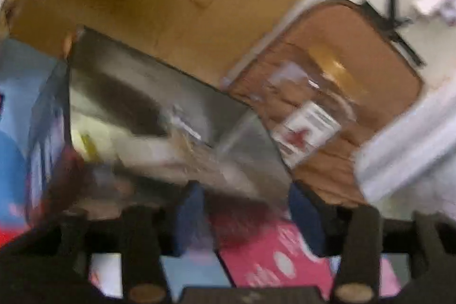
<question>How far from the camera would you say the nut jar at (311, 94) is? Report lengths in inches. Answer in JSON.</question>
<answer>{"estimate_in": 15.1}</answer>
<question>From this photo, how wide is the nut jar at (311, 94)? Report lengths in inches. Answer in JSON.</question>
<answer>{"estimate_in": 3.9}</answer>
<question>How far away from the viewer does the brown basket sit? Report lengths in inches. Answer in JSON.</question>
<answer>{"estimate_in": 17.3}</answer>
<question>What is the true 3D distance from the nut jar at (311, 94) to the brown basket at (337, 24)? Report lengths in inches. Answer in JSON.</question>
<answer>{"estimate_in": 4.6}</answer>
